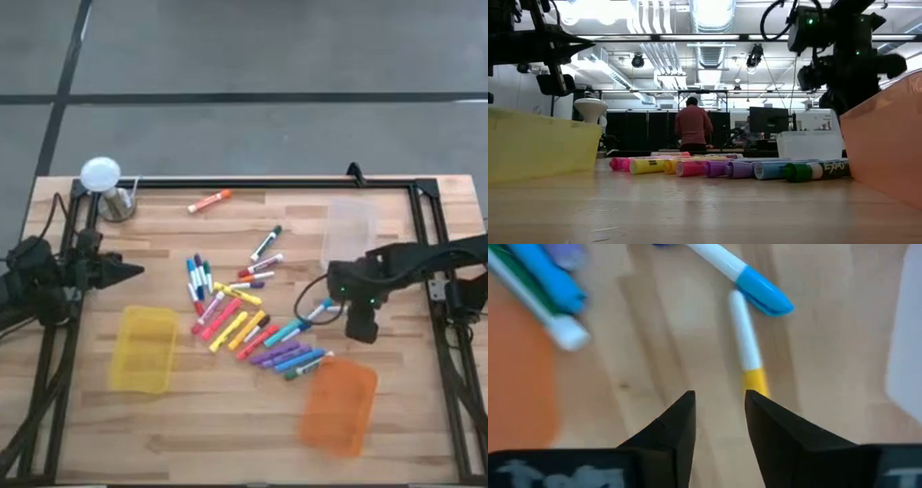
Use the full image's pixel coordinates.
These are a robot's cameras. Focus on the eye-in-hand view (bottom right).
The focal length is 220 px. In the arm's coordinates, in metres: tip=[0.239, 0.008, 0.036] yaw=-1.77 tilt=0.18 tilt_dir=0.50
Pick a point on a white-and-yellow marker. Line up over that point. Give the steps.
White-and-yellow marker: at (746, 346)
Going straight down, the gripper lands at: (725, 376)
Gap right in the image ≈ 0.014 m
Gap up in the image ≈ 0.022 m
Image right, in the arm's axes = (cos(yaw), sin(yaw)) = (cos(-1.77), sin(-1.77)) = (-0.198, -0.980)
Image up, in the arm's axes = (-sin(yaw), cos(yaw)) = (0.980, -0.198)
Move = gap right × image right + gap up × image up = 0.014 × (-0.198, -0.980) + 0.022 × (0.980, -0.198) = (0.019, -0.018) m
Target = tip + move = (0.239, 0.008) + (0.019, -0.018) = (0.258, -0.010) m
Distance to move = √(0.019² + (-0.018)²) = 0.026 m
Lined up before moving (within 0.02 m)? 0.026 ≥ 0.02, so no
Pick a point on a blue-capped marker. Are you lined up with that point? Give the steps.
Blue-capped marker: at (749, 281)
Going straight down, the gripper lands at: (725, 376)
Gap right in the image ≈ 0.013 m
Gap up in the image ≈ 0.062 m
Image right, in the arm's axes = (cos(yaw), sin(yaw)) = (cos(-1.77), sin(-1.77)) = (-0.198, -0.980)
Image up, in the arm's axes = (-sin(yaw), cos(yaw)) = (0.980, -0.198)
Move = gap right × image right + gap up × image up = 0.013 × (-0.198, -0.980) + 0.062 × (0.980, -0.198) = (0.058, -0.025) m
Target = tip + move = (0.239, 0.008) + (0.058, -0.025) = (0.297, -0.017) m
Distance to move = √(0.058² + (-0.025)²) = 0.063 m
Lined up (within 0.02 m)? 0.063 ≥ 0.02, so no
